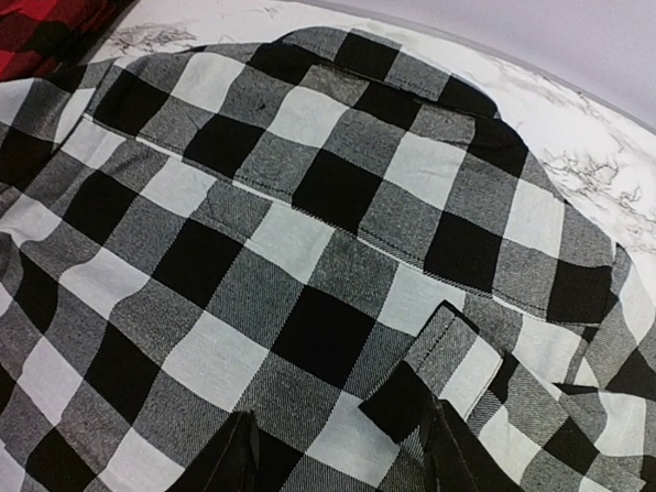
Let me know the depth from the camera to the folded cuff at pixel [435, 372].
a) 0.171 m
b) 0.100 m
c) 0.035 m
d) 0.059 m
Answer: a
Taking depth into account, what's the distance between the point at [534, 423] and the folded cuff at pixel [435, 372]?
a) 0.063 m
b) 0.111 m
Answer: a
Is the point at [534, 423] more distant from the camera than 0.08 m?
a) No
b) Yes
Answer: b
